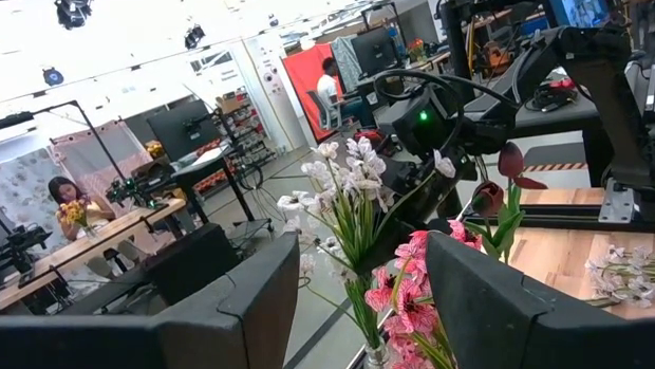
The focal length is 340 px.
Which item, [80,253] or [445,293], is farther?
[80,253]

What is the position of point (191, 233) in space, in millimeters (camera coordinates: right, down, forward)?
(-1088, 390, 2751)

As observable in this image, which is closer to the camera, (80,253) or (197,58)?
(80,253)

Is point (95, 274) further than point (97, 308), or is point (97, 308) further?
point (95, 274)

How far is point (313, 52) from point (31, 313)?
4.818 meters

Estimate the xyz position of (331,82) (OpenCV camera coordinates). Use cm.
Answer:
(5.4, -145.4, 491.7)

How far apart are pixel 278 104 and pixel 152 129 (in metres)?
3.063

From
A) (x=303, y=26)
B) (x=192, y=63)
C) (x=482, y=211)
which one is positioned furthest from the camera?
(x=303, y=26)

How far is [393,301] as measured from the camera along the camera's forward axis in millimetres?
204

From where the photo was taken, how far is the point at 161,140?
117.17 inches

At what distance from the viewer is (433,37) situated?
5.056 meters

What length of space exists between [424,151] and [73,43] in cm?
496.0

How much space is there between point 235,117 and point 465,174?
5.396m

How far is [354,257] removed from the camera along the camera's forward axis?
1.327 feet

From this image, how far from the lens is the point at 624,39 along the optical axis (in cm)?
47.6

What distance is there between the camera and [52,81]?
3.885m

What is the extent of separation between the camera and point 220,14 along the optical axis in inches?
201.72

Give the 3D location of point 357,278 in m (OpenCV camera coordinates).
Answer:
(0.037, 0.116, 0.422)

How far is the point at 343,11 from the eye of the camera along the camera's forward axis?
18.244 feet

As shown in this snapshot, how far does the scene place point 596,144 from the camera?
0.893 meters

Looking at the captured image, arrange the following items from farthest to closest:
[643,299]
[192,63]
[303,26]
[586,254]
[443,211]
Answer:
[303,26], [192,63], [586,254], [643,299], [443,211]

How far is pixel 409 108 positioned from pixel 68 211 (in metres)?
2.803

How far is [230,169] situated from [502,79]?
130.81 inches
